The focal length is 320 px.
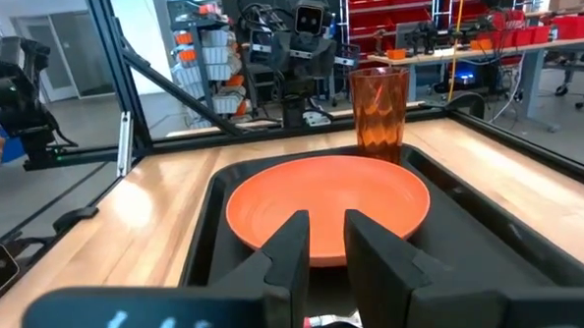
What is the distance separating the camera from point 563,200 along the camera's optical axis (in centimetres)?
38.3

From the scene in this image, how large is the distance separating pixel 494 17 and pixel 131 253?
3.192 m

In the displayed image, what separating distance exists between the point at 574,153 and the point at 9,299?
10.152ft

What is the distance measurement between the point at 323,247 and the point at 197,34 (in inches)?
98.16

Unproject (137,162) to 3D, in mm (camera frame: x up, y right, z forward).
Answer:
(3, -341, 698)

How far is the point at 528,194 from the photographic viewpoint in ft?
1.325

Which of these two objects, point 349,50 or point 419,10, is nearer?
point 349,50

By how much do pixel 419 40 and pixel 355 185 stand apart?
8.736 feet

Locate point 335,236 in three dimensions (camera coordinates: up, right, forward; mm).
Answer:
(-84, 51, 366)

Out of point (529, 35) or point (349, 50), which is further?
point (529, 35)

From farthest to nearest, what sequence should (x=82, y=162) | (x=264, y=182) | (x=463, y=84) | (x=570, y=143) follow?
(x=463, y=84), (x=570, y=143), (x=82, y=162), (x=264, y=182)

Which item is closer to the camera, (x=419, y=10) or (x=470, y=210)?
(x=470, y=210)

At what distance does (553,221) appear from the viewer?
34.9cm

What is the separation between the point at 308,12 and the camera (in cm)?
52.5

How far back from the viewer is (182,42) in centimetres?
248.4

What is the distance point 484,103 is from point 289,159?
497 mm

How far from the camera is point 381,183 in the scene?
43.6 centimetres

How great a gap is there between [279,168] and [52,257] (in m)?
0.316

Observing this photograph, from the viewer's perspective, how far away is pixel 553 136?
102.82 inches

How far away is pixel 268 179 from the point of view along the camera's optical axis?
46.0cm

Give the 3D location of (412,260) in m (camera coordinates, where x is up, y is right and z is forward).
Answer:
(-0.021, 0.026, 0.067)

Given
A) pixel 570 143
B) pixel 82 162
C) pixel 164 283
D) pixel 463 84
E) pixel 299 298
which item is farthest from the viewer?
pixel 463 84

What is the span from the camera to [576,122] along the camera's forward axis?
2.822 metres
